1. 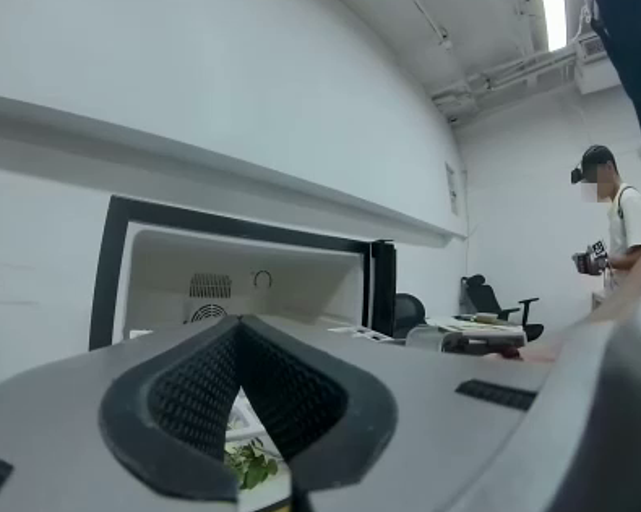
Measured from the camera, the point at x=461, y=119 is 3.131 m away.
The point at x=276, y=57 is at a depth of 0.818 m.
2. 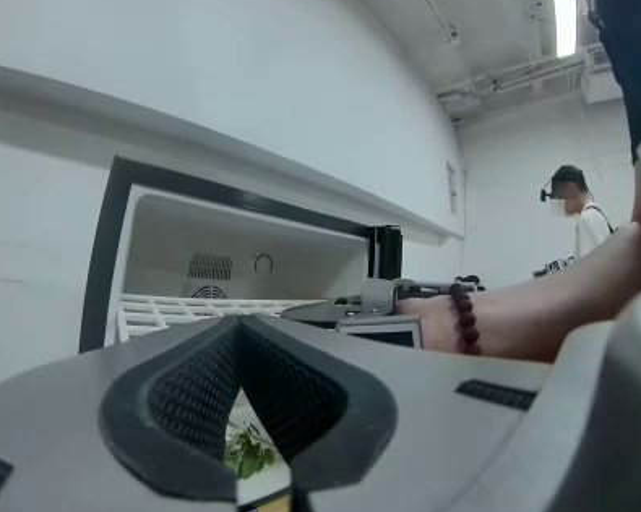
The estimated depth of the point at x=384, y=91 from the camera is 1.469 m.
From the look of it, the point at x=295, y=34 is 0.835 m from the camera.
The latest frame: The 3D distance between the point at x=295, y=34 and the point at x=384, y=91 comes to 0.835 m.
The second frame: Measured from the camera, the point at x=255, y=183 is 0.862 m away.
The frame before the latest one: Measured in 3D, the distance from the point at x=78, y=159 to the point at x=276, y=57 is 0.888 m.
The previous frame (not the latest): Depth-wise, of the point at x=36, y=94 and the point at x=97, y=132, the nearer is the point at x=36, y=94.
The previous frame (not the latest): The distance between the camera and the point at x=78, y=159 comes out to 0.421 m.
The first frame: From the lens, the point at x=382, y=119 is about 1.490 m away.
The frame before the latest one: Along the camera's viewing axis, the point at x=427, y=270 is 2.203 m out.
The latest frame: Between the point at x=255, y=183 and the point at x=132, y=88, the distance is 0.540 m.
